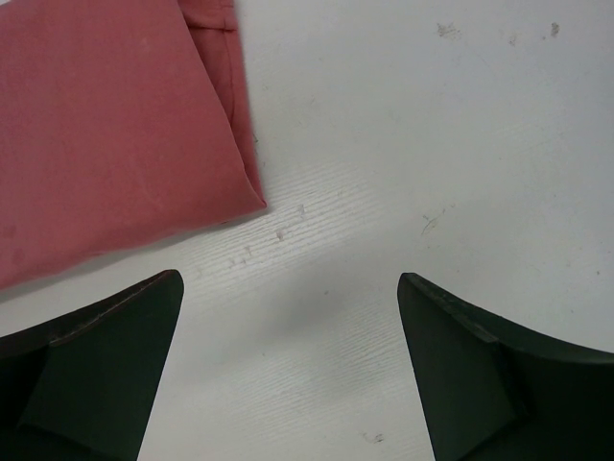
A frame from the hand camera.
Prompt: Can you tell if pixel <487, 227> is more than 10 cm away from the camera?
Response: Yes

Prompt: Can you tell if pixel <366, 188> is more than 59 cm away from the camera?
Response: No

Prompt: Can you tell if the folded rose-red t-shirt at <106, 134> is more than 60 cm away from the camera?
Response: No

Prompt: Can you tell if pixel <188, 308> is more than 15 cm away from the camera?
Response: Yes

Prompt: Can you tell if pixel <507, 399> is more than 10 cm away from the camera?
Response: No

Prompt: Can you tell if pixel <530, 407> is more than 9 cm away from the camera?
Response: No

